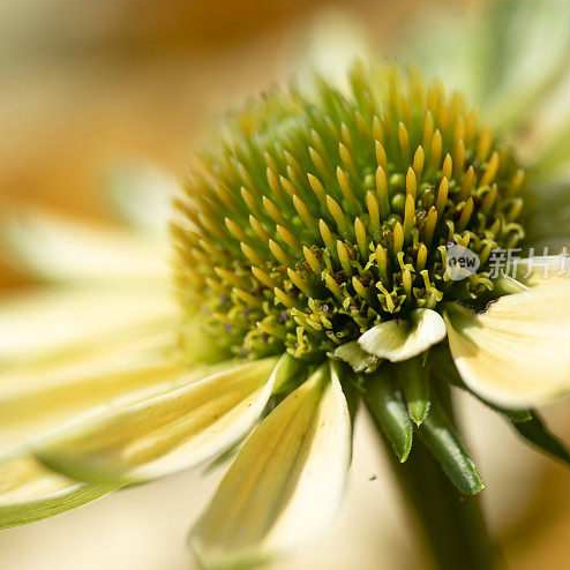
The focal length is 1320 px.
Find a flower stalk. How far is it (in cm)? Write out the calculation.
Pixel: (432, 485)
Edge pixels: (381, 376), (473, 568)
Span in pixels = √((473 − 381)² + (568 − 376)²) = 213 px
Physical span ≈ 1.8 cm
Depth = focal length × physical span ÷ span in pixels = 1320 × 1.8 ÷ 213 = 11.2 cm
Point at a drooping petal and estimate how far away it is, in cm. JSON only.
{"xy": [7, 426], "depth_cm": 11.9}
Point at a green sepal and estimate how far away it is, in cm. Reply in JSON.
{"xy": [449, 450], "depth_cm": 9.9}
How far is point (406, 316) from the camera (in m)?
0.107
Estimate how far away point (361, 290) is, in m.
0.107
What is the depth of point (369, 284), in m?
0.108
